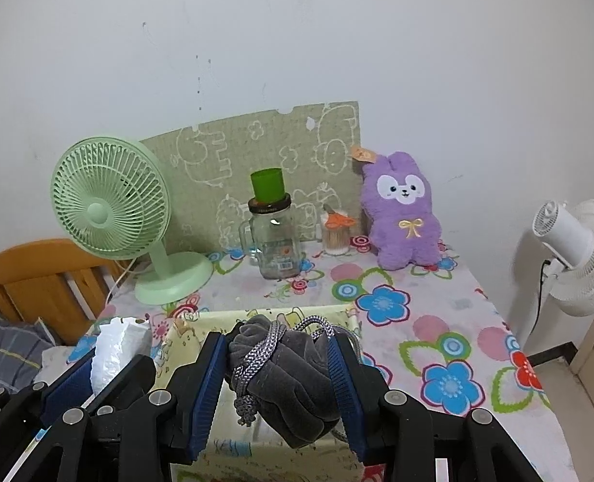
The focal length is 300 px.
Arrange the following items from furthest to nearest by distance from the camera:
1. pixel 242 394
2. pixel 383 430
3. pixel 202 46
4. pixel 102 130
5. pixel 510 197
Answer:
pixel 510 197 → pixel 102 130 → pixel 202 46 → pixel 242 394 → pixel 383 430

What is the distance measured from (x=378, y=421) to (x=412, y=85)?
23.69 inches

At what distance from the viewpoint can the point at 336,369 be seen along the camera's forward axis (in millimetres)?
101

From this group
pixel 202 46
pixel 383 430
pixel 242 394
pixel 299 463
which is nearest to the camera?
pixel 383 430

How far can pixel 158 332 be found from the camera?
0.434m

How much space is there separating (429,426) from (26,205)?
38.47 inches

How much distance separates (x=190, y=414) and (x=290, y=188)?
0.561 metres

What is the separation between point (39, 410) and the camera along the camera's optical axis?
0.074 meters

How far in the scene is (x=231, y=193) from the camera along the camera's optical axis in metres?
0.609

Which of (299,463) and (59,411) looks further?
(299,463)

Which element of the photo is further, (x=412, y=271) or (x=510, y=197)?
(x=510, y=197)

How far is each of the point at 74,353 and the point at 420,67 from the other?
0.846 m

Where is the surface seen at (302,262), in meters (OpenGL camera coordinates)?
(0.011, -0.041, -0.571)

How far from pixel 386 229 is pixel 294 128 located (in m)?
0.258

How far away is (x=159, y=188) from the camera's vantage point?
0.401 metres

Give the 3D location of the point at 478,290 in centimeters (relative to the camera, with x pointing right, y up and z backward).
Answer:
(30.0, -7.4, -41.8)

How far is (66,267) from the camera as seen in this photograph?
647 mm

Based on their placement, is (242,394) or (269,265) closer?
(242,394)

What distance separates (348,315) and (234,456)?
6.62 inches

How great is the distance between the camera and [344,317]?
0.293 metres

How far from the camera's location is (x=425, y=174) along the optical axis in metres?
0.584

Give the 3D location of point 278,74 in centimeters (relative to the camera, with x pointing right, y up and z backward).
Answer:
(-3.0, 31.7, -50.1)

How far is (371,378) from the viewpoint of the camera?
0.283 ft
